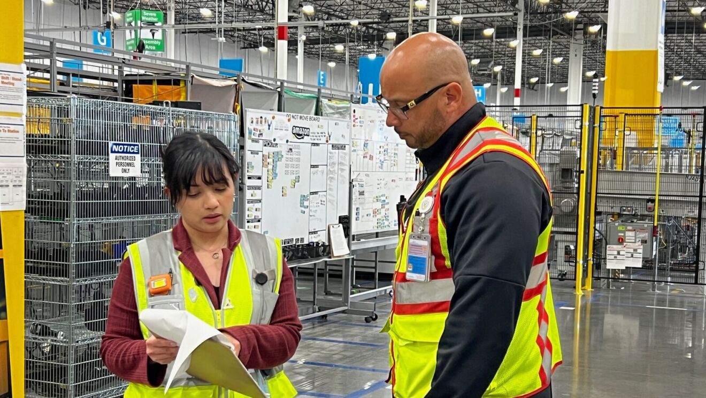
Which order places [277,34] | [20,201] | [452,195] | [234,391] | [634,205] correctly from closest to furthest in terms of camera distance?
1. [452,195]
2. [234,391]
3. [20,201]
4. [634,205]
5. [277,34]

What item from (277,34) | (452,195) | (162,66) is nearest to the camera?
(452,195)

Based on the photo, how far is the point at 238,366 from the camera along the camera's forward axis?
1595 mm

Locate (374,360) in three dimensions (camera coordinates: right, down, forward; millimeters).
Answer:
(194, 1438, 6137)

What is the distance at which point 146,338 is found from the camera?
1880mm

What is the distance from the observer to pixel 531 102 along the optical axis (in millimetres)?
42906

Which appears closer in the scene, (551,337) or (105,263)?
(551,337)

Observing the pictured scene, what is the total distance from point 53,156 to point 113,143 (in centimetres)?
34

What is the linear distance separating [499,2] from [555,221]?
16.0 metres

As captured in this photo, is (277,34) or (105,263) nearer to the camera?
(105,263)

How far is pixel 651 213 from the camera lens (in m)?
9.95

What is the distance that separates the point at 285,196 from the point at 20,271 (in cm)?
325

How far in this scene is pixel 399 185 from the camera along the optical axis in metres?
8.81

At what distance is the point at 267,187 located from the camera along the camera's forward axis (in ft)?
21.1

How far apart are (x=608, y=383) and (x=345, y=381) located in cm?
216

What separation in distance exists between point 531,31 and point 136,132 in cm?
2592

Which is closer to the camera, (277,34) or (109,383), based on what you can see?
(109,383)

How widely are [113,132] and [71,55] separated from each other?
1273 millimetres

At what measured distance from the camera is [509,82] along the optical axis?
4281cm

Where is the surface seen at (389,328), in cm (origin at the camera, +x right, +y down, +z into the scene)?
(10, 34, 182)

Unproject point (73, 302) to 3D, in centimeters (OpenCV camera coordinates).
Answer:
(-158, 58, 388)

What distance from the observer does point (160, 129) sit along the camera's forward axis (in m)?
4.43

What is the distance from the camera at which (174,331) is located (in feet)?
5.19
